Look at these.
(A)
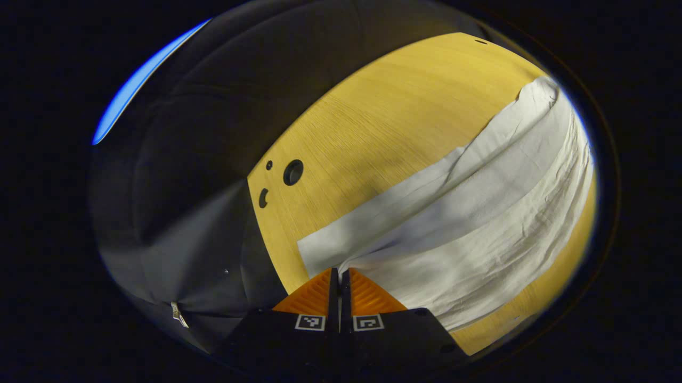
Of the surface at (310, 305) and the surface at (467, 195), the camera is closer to the surface at (310, 305).
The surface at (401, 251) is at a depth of 16 centimetres.
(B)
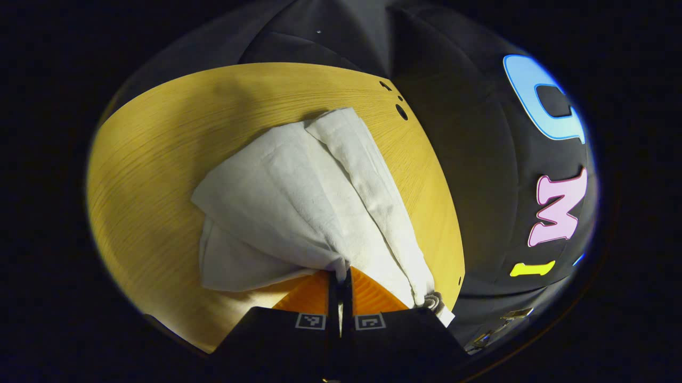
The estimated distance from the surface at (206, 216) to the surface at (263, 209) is 4 centimetres.
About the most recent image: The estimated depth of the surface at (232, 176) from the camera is 10 centimetres.
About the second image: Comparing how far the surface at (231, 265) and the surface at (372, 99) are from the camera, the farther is the surface at (372, 99).
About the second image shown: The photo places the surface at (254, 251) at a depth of 10 centimetres.
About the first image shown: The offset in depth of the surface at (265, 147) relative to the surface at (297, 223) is 11 centimetres.
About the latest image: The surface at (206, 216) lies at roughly 9 centimetres from the camera.
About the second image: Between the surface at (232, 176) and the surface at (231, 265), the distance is 7 centimetres.
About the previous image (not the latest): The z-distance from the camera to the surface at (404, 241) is 16 centimetres.
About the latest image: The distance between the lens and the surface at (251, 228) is 10 centimetres.
